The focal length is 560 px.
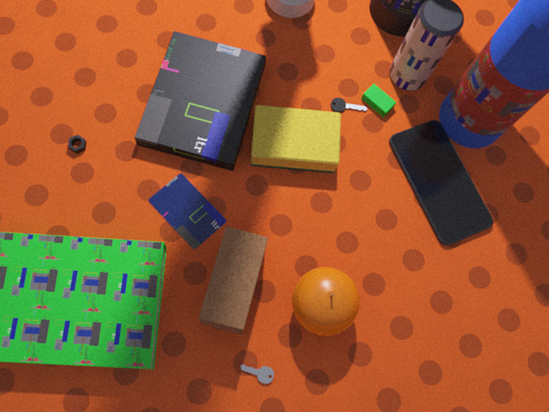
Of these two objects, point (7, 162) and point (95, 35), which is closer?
point (7, 162)

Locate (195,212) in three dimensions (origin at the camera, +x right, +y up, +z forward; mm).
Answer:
(-97, -8, 687)

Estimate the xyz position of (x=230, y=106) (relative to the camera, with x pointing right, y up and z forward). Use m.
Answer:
(-0.056, 0.125, 0.707)

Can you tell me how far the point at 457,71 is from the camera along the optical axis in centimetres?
77.9

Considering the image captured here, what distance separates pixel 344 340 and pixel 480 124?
1.017ft

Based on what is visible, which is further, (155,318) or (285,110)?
(285,110)

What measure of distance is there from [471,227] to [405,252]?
0.089 m

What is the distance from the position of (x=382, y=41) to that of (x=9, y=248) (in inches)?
21.66

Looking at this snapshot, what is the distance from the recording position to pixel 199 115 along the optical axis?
27.56 inches

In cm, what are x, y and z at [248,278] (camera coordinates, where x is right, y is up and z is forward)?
(-2.8, -7.9, 60.9)

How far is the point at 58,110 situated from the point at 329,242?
0.382 m

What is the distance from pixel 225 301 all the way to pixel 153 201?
0.169 metres

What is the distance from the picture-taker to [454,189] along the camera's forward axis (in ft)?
2.347

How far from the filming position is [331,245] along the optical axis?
689 millimetres

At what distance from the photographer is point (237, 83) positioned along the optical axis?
71.8 centimetres

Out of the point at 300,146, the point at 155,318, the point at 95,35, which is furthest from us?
the point at 95,35

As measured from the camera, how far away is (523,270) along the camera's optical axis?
2.292 feet

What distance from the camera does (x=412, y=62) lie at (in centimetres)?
70.1

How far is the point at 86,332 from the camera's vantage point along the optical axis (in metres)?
0.607

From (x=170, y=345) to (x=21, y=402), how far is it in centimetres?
16.8

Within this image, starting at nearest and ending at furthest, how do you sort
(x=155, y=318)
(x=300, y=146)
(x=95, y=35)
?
(x=155, y=318) < (x=300, y=146) < (x=95, y=35)

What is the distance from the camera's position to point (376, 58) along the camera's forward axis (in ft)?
2.543

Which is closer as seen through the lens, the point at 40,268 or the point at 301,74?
the point at 40,268
